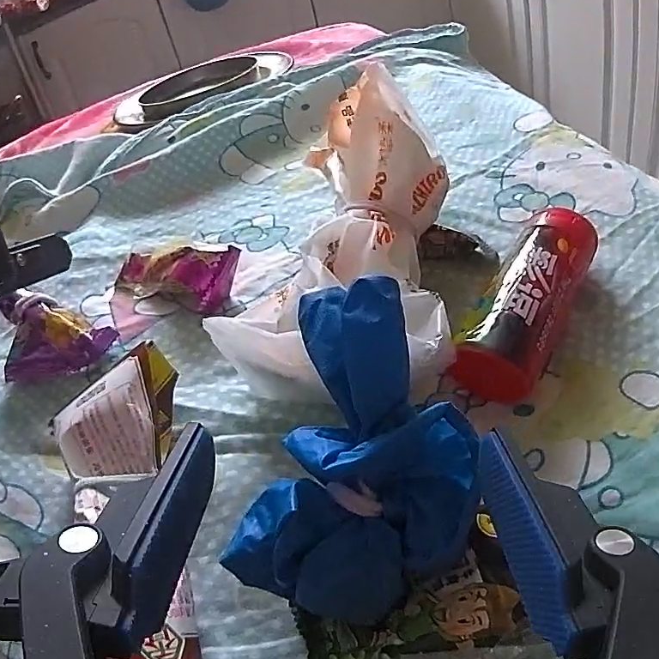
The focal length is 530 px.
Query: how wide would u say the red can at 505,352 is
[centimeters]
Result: Around 3.3 cm
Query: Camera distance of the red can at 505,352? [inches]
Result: Around 6.8 in
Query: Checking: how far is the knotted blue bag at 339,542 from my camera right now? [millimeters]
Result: Around 123 mm
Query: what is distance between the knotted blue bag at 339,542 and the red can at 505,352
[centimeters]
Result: Around 8.6 cm
